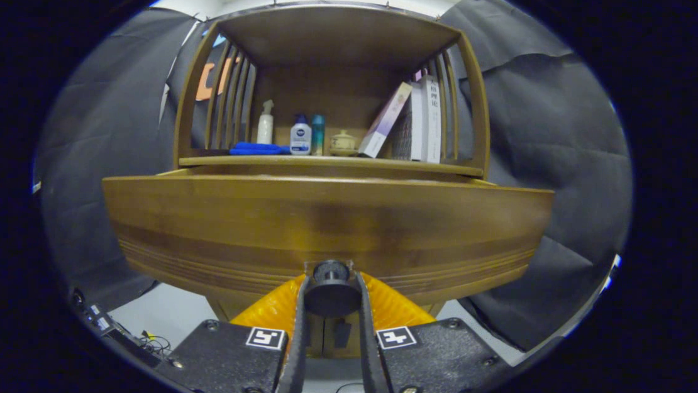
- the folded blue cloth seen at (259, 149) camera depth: 0.44 m
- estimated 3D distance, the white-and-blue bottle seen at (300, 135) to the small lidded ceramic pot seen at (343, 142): 0.12 m
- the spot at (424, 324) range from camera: 0.06 m
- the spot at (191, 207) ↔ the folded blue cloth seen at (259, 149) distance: 0.36 m
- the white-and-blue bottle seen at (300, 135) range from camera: 0.54 m
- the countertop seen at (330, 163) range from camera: 0.27 m
